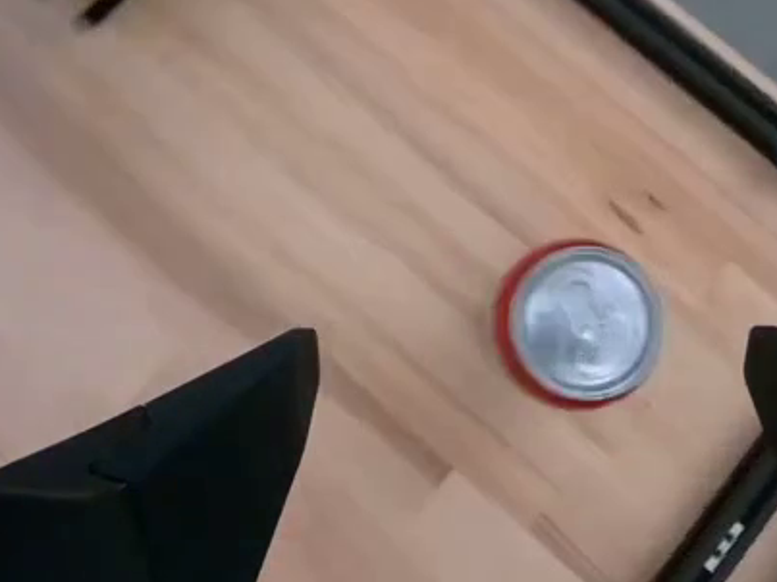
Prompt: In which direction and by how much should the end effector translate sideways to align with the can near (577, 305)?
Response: Right: 2.4 centimeters

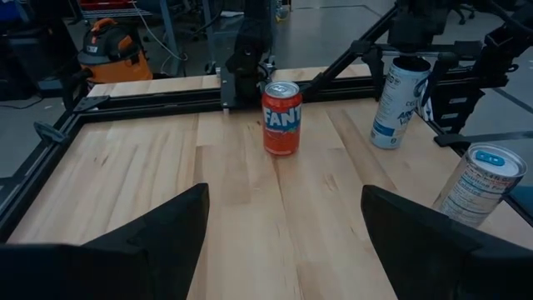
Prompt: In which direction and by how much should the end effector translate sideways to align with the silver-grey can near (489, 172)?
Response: Right: 21.5 centimeters

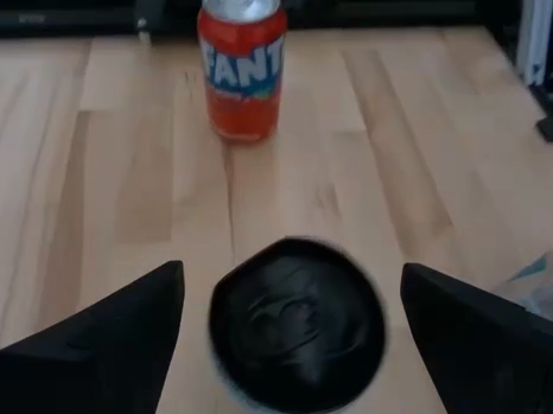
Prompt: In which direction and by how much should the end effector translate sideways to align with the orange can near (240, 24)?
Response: Left: 3.0 centimeters

